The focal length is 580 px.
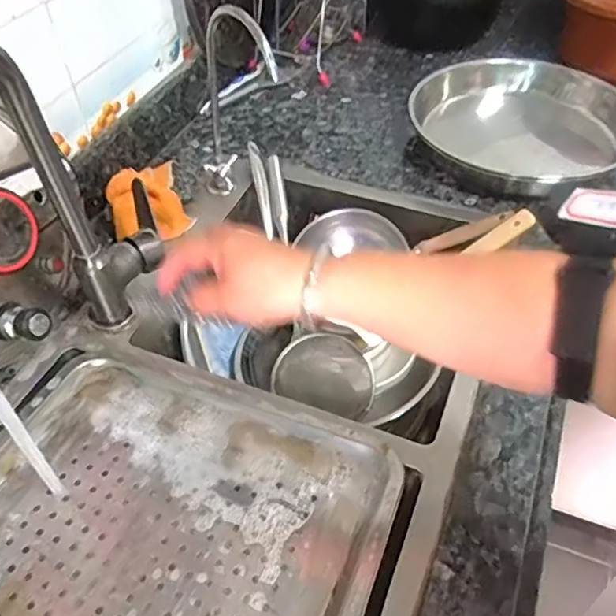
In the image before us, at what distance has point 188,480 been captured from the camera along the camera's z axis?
499 mm

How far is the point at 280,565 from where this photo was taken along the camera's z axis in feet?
1.459

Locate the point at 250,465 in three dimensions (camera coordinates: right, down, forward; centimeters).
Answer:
(-5.1, 14.0, 51.1)

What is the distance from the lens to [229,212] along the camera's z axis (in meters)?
0.771

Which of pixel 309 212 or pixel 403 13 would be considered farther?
pixel 403 13

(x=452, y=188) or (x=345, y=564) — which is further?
(x=452, y=188)

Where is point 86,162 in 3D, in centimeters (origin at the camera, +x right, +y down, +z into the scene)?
(-26.5, -17.3, 70.2)

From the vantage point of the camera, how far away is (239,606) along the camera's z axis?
423mm

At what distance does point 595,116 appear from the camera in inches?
33.92

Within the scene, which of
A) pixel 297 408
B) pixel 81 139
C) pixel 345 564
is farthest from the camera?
pixel 81 139

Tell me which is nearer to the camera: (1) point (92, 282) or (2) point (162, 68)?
(1) point (92, 282)

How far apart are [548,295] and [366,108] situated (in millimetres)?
651

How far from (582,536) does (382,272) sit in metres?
1.149

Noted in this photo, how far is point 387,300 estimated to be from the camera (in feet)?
1.164

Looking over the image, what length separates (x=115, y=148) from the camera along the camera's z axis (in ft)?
2.442

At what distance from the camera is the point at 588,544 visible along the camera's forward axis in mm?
1219

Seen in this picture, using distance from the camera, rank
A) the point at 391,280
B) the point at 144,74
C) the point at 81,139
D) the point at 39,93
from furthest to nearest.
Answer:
the point at 144,74 > the point at 81,139 > the point at 39,93 > the point at 391,280

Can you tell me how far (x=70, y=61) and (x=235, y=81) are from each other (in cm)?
33.6

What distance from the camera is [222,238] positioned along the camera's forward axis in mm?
423

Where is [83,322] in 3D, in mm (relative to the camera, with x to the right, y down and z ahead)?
(-239, 16, 618)

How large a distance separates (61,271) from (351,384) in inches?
13.29

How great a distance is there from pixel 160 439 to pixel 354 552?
19.8 centimetres

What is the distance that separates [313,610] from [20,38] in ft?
1.941
